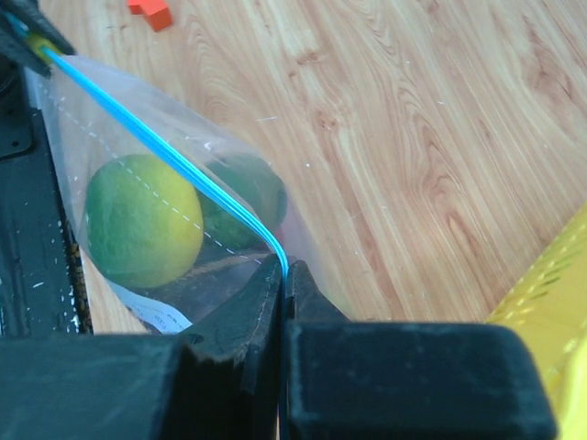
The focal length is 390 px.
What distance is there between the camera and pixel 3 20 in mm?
156

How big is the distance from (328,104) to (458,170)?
0.517 ft

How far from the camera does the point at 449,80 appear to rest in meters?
0.455

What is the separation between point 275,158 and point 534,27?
1.243ft

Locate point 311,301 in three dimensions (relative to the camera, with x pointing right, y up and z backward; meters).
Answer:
(0.005, -0.020, -0.099)

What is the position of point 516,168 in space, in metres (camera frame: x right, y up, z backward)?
(0.243, 0.057, -0.420)

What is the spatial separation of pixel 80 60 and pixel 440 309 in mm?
341

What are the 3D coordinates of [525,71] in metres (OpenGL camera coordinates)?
(0.280, 0.179, -0.464)

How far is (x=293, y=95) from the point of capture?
441 millimetres

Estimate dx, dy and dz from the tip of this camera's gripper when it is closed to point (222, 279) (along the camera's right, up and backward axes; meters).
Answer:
(-0.032, -0.011, -0.042)

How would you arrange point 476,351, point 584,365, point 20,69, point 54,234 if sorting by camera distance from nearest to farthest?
point 476,351, point 584,365, point 54,234, point 20,69

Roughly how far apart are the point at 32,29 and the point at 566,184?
1.569 feet

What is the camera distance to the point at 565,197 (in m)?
0.411

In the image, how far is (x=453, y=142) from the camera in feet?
1.405

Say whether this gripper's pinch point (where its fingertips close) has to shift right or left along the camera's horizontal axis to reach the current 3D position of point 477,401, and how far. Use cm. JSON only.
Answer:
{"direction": "right", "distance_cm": 1.7}

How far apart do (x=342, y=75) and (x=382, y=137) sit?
90 millimetres

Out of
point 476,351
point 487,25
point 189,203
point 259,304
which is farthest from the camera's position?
point 487,25

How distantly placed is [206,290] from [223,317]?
4.37 inches

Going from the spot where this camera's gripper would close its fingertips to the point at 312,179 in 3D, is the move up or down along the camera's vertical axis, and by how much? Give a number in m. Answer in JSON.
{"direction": "up", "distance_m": 0.059}

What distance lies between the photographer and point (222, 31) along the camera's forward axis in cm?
46.7

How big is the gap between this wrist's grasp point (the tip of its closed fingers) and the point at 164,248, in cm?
8.1

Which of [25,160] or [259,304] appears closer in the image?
[259,304]

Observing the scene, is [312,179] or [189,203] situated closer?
[189,203]

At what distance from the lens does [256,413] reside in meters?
0.067

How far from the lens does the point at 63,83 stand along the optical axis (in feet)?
0.596

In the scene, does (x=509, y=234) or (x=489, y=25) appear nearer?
(x=509, y=234)

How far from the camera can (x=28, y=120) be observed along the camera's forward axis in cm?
41.1
